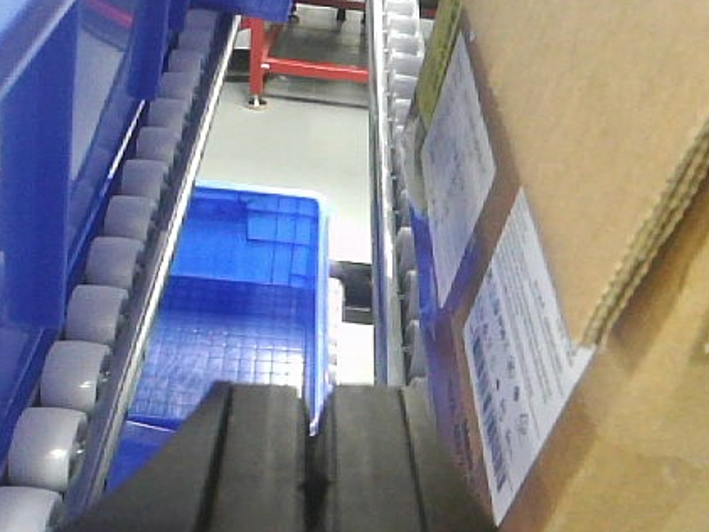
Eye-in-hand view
**Question:** Report the depth value at the surface at (x=132, y=108). No need to be exact.
**Answer:** 472 mm

**Question:** Report the depth value at the box located at (x=652, y=285). No need to be exact.
**Answer:** 154 mm

**Question:** Report the depth value at the surface at (x=197, y=409). No need to be exact.
**Answer:** 104 mm

